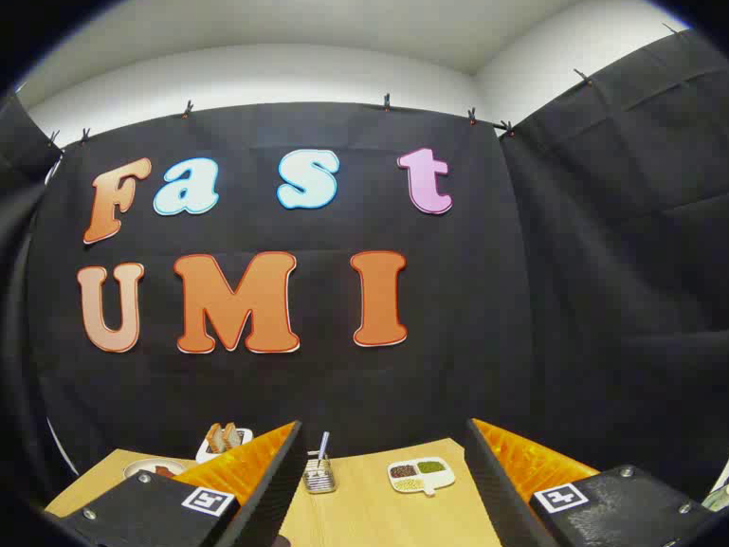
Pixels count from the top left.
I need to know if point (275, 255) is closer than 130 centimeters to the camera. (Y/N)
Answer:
Y
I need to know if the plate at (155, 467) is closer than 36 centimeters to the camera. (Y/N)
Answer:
N
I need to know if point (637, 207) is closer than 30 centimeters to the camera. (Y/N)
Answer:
N
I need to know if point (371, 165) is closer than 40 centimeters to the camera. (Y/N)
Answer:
N
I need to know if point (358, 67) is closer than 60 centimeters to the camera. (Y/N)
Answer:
N
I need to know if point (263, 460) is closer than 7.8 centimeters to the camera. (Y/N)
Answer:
N
